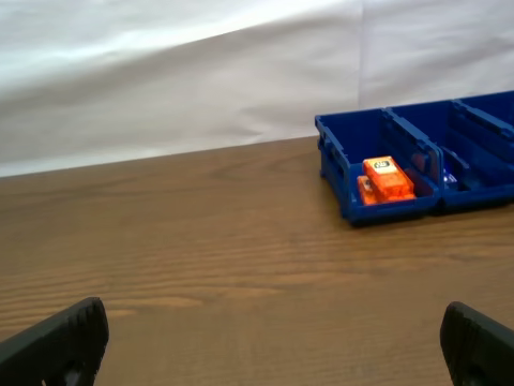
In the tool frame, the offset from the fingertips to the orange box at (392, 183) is 12 cm right, 9 cm down and 29 cm forward.
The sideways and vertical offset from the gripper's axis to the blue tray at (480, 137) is 24 cm right and 5 cm down.
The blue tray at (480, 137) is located 43 cm from the end effector's fingertips.
